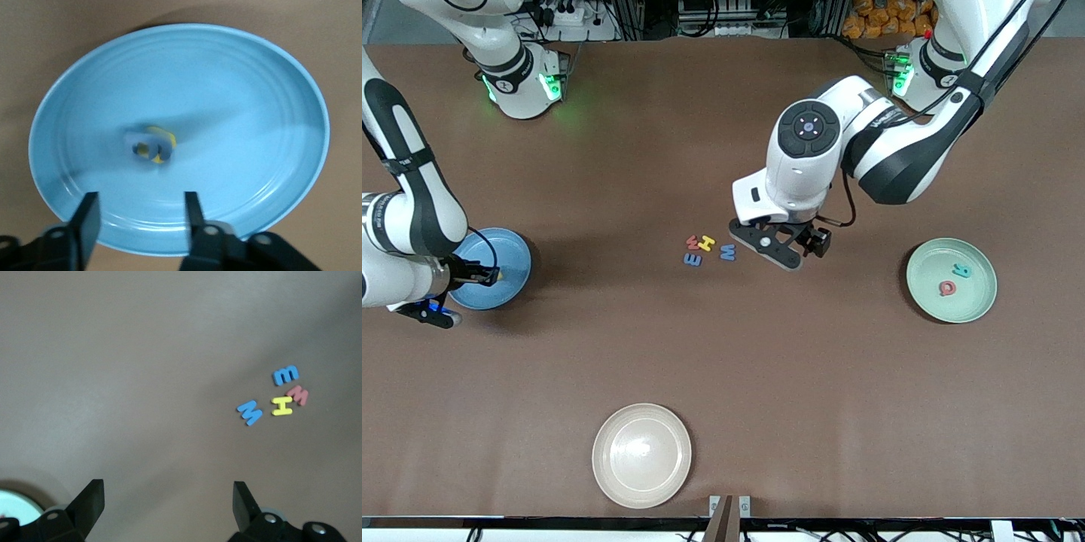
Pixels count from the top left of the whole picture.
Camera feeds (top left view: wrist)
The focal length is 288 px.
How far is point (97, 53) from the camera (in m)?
0.149
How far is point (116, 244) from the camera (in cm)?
23.2
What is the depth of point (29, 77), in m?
0.181
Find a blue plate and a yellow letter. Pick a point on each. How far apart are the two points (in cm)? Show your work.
Blue plate: pixel (255, 107), depth ≈ 19.4 cm
Yellow letter: pixel (160, 140), depth ≈ 19.7 cm
Difference in the image plane ≈ 6.8 cm
Depth difference = 19.7 − 19.4 = 0.3 cm
Total distance = √(difference in the image plane² + depth difference²) = √(6.8² + 0.3²) = 6.8 cm
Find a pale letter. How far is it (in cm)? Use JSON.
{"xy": [142, 144], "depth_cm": 20.1}
